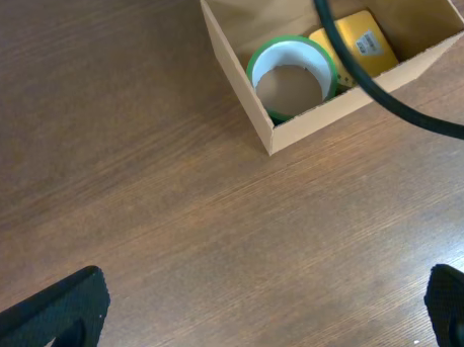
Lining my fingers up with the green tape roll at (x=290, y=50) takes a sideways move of 0.02 m right.
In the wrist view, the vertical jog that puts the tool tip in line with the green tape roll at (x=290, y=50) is 0.03 m up.
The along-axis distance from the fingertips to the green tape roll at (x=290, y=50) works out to 0.30 m.
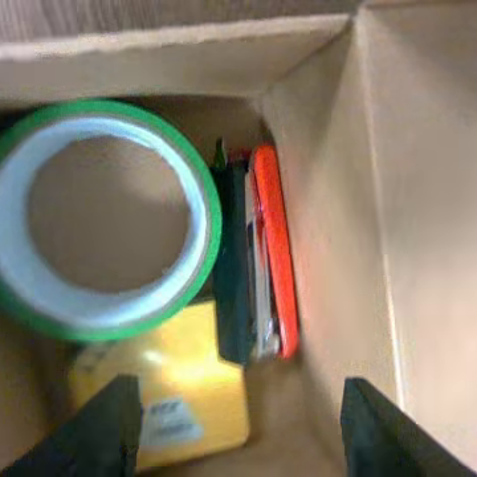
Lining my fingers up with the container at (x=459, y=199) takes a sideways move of 0.07 m right.
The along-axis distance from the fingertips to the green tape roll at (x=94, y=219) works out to 0.12 m.
